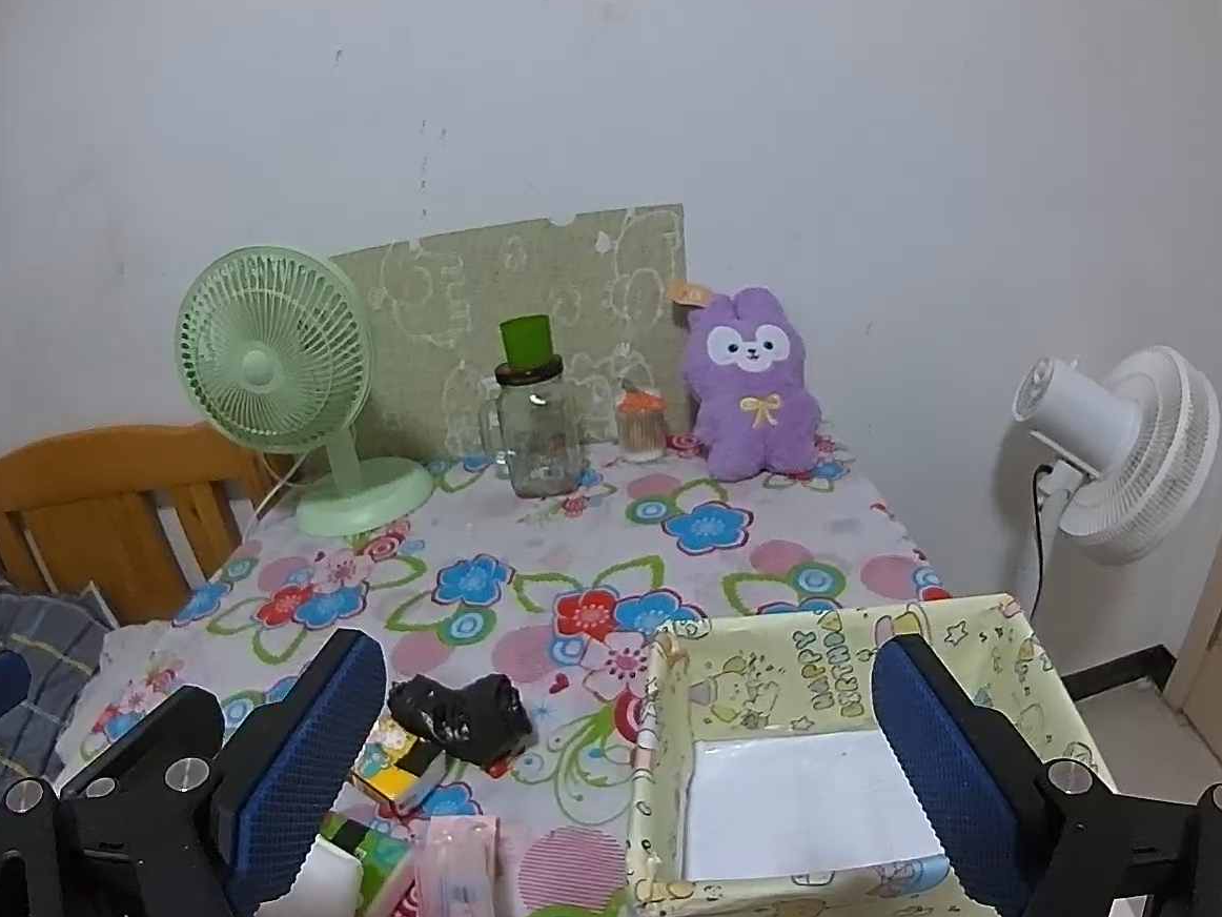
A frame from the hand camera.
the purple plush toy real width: 12 cm
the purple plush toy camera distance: 66 cm
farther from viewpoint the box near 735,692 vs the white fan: The white fan
